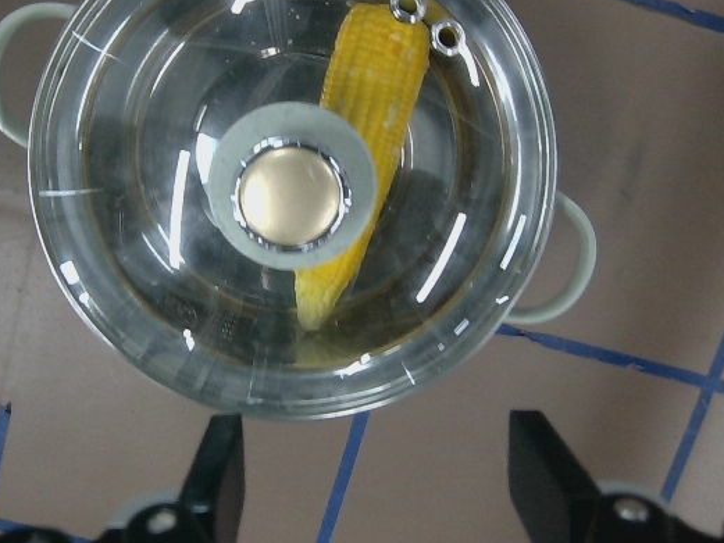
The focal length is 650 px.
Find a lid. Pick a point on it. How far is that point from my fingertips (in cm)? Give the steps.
Where the fingertips would meet: at (374, 442), depth ≈ 16.0 cm
Lid: at (128, 139), depth ≈ 33.8 cm
Forward = object depth − fingertip depth = 33.8 − 16.0 = 17.8 cm
Right of the fingertips ≈ -11.5 cm
Down from the fingertips ≈ -9.4 cm
Distance = √(forward² + right² + down²) = √(17.8² + (-11.5)² + (-9.4)²) = 23.2 cm
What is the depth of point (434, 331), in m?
0.321
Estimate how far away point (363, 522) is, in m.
0.475
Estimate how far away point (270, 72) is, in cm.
39.5
